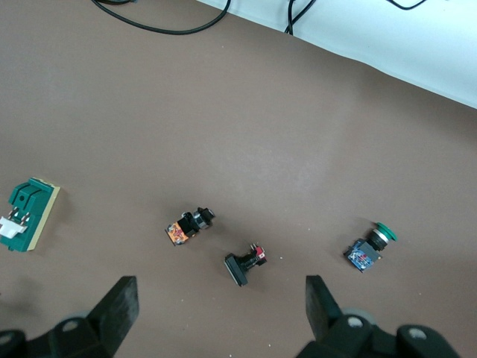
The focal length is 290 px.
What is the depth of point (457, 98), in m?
0.48
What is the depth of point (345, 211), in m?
0.48
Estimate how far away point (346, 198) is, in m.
0.48
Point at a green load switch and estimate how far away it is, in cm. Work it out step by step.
Pixel: (32, 199)
Endpoints: (10, 250), (40, 179)
Apparent size = √((40 − 10)² + (250 − 179)²) = 77 px
Actual size ≈ 12.7 cm
Depth = focal length × actual size ÷ apparent size = 290 × 12.7 ÷ 77 = 47.8 cm
